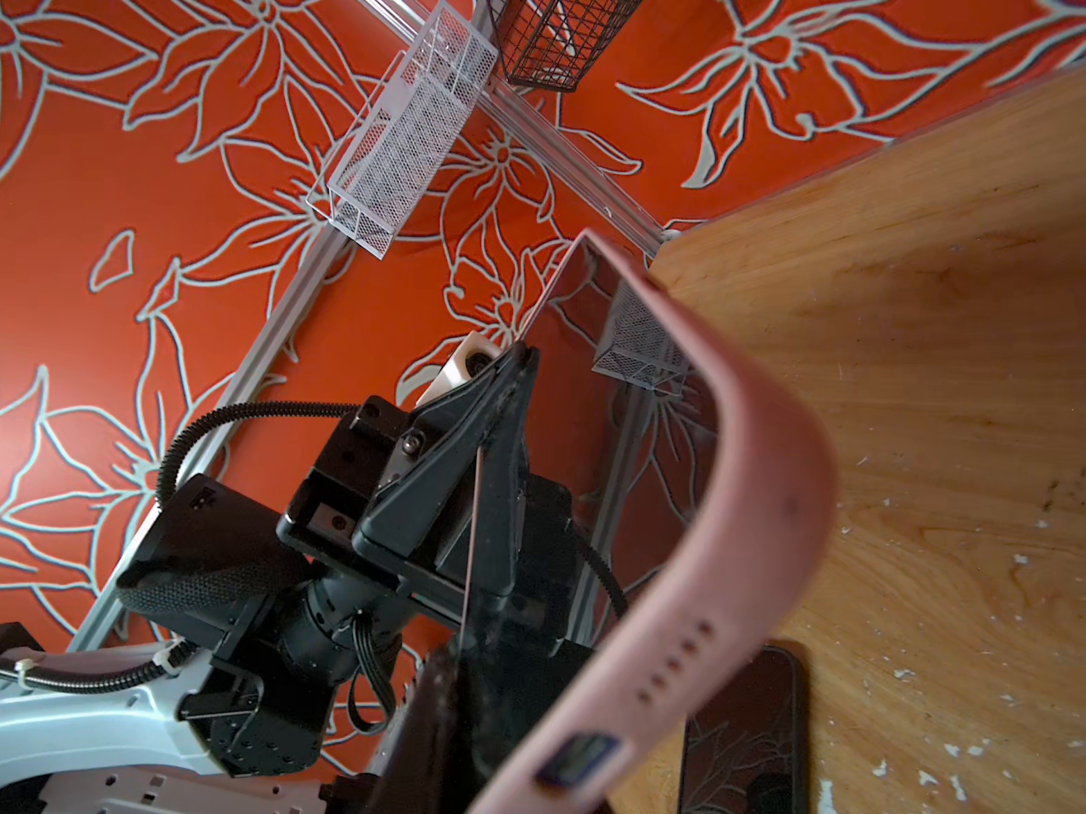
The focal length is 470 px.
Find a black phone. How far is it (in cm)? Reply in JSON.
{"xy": [746, 742], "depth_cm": 27.5}
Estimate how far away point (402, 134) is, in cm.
54.3
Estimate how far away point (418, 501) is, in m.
0.161
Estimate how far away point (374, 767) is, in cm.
68.9
